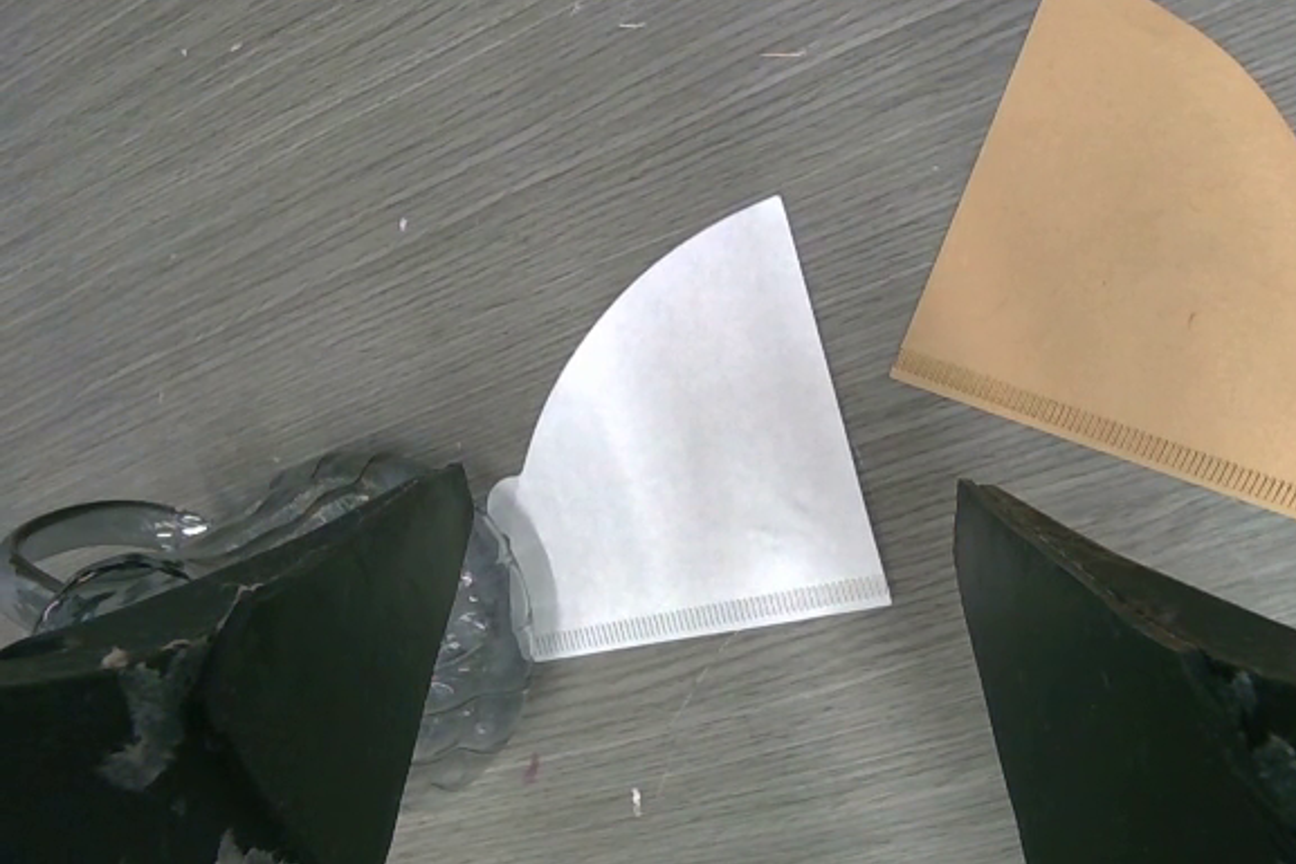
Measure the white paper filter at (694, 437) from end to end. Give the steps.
Actual span ≈ 11.0 cm
Edge pixels: (493, 493), (837, 399)
Span in pixels = √((837 − 493)² + (493 − 399)²) = 357 px
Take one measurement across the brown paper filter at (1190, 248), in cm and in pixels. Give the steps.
Actual span ≈ 9.9 cm
Edge pixels: (1113, 451), (1253, 84)
Span in pixels = √((1253 − 1113)² + (451 − 84)²) = 393 px
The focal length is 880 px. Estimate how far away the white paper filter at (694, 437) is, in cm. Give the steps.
Depth = focal length × actual span / span in pixels = 880 × 11.0 / 357 = 27.1 cm
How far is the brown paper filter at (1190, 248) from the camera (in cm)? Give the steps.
Depth = focal length × actual span / span in pixels = 880 × 9.9 / 393 = 22.2 cm
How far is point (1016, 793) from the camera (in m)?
0.119
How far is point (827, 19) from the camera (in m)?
0.246
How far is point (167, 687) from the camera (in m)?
0.071
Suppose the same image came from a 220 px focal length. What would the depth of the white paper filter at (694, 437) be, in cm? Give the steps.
Depth = focal length × actual span / span in pixels = 220 × 11.0 / 357 = 6.8 cm
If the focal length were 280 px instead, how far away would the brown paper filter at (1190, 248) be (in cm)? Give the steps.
Depth = focal length × actual span / span in pixels = 280 × 9.9 / 393 = 7.1 cm
